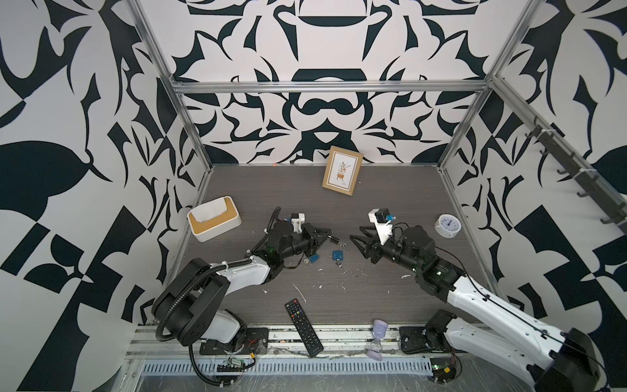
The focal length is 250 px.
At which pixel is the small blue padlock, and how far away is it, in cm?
(337, 255), 92.9 cm
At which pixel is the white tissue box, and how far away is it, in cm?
(211, 220), 97.1 cm
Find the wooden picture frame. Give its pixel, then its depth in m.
(343, 167), 1.090 m
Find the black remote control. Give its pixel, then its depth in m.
(304, 328), 0.765 m
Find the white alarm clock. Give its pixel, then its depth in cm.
(447, 225), 100.0 cm
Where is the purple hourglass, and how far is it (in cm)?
(379, 326), 75.5 cm
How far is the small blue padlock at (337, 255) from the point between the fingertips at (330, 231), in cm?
15.0
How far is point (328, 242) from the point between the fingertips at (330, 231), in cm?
15.2
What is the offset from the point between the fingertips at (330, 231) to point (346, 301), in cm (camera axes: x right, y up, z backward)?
5.6, -23.8, -1.0
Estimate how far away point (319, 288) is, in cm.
86.5
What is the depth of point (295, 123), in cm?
110.5
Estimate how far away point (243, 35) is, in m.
0.83
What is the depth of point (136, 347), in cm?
74.6
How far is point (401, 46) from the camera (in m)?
0.86
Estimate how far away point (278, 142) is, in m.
1.19
